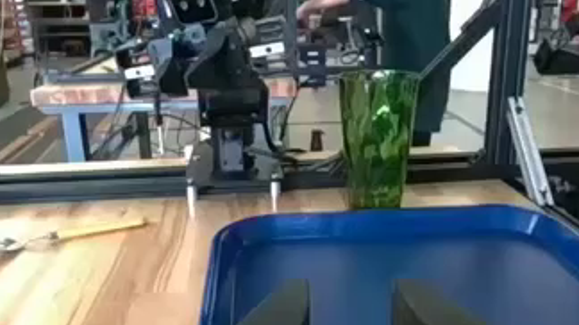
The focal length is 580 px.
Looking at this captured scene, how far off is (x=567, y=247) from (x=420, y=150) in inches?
13.77

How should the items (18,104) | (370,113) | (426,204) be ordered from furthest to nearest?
(18,104) → (426,204) → (370,113)

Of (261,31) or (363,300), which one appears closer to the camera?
(363,300)

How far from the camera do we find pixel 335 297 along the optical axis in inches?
19.42

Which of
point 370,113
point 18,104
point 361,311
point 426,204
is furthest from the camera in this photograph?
point 18,104

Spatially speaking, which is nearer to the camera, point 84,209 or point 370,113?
point 370,113

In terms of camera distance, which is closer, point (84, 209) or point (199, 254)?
point (199, 254)

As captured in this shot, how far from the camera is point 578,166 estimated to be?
0.81 meters

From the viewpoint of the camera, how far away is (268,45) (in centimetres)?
61.0

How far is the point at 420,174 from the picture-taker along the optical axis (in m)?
0.80

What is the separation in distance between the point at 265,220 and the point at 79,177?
0.33 meters

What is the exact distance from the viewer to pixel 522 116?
0.76 m

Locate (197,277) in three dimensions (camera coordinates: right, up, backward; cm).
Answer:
(-8.5, -10.8, -53.7)

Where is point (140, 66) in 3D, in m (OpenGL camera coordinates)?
(-0.159, 0.101, -0.630)

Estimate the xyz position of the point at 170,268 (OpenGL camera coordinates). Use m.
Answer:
(-0.115, -0.104, -0.559)

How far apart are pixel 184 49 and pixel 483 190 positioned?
0.43 metres

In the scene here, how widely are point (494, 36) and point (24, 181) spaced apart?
2.158ft

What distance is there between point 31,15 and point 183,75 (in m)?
4.75

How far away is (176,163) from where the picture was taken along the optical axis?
853 mm

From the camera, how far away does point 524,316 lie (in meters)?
0.45

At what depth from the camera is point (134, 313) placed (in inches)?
18.85

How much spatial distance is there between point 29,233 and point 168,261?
7.59 inches

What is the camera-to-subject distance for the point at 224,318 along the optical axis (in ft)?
1.48
